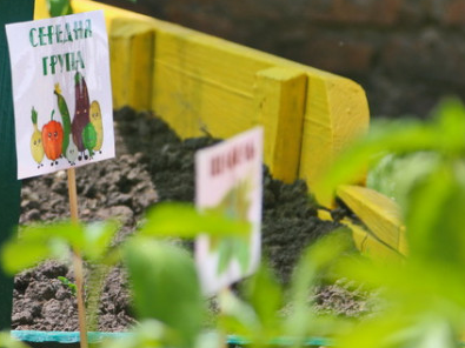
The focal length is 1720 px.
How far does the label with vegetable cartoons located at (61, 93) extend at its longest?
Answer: 0.12 m
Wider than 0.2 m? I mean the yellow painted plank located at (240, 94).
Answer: No
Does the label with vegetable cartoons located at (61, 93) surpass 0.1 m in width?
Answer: No
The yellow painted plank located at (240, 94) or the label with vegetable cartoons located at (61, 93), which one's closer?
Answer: The label with vegetable cartoons
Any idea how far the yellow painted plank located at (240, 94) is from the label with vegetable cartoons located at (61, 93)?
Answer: 0.45 m
